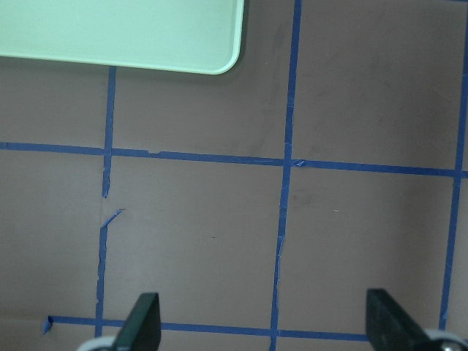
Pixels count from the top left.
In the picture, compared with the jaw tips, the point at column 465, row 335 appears lower.
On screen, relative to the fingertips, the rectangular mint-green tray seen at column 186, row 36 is higher.
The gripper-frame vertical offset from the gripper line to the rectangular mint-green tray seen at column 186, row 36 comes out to 8.4 in up.
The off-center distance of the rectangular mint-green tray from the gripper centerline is 3.2 in left.
